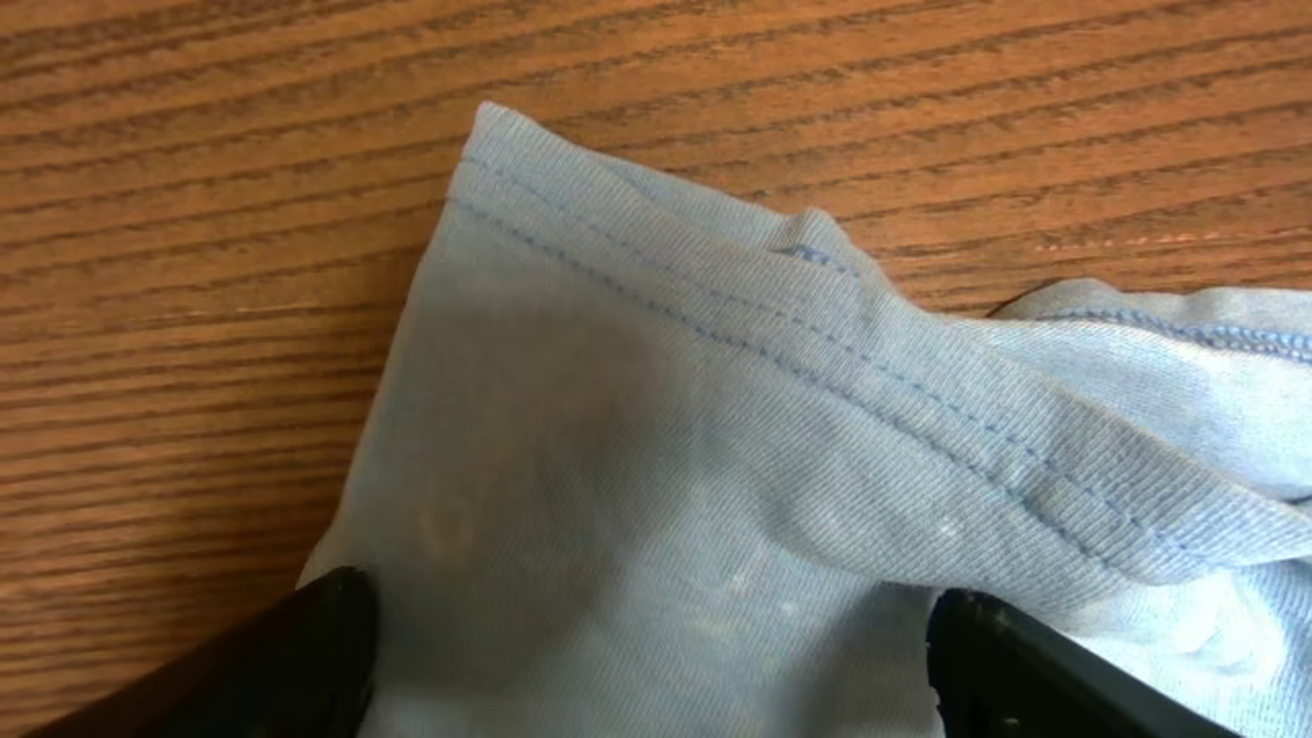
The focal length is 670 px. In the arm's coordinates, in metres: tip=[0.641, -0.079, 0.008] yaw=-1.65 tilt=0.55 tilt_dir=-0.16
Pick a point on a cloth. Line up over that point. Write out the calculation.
Cloth: at (700, 458)
Going straight down, the gripper lands at: (652, 606)
Offset right in the image ≈ 0.006 m
Offset up in the image ≈ 0.021 m
Image right, in the arm's axes = (cos(yaw), sin(yaw)) = (cos(-1.65), sin(-1.65)) = (-0.079, -0.997)
Image up, in the arm's axes = (-sin(yaw), cos(yaw)) = (0.997, -0.079)
Move = offset right * image right + offset up * image up = 0.006 * (-0.079, -0.997) + 0.021 * (0.997, -0.079) = (0.020, -0.008) m
New position = tip + move = (0.641, -0.079) + (0.020, -0.008) = (0.661, -0.087) m
Distance to move = sqrt(0.020^2 + (-0.008)^2) = 0.022 m
Lined up before the move (within 0.02 m)? 0.022 >= 0.02, so no
